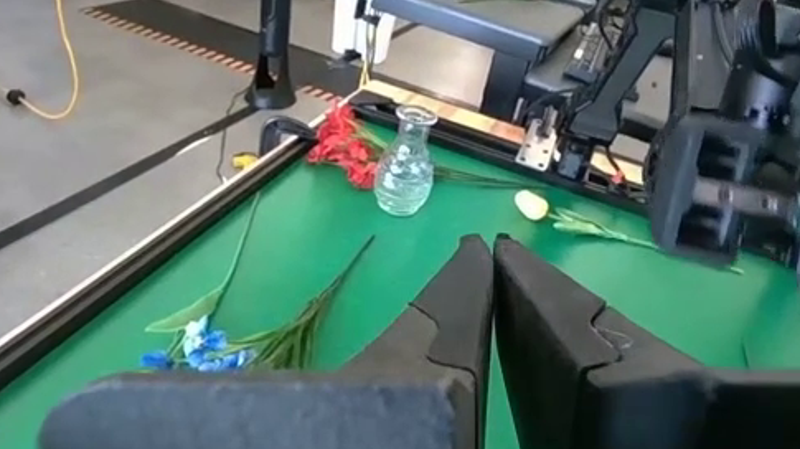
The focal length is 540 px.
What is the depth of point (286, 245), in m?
0.598
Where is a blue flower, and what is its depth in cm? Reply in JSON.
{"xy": [149, 359], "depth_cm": 41.7}
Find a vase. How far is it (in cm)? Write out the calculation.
Position in the image: (401, 179)
Endpoints: (397, 215), (418, 107)
Size in pixels = √((418 - 397)² + (215 - 107)²) = 110 px
Physical size ≈ 14.3 cm
Distance = focal length · physical size / size in pixels = 540 · 14.3 / 110 = 70.2 cm
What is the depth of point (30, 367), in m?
0.417
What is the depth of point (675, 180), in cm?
22.2
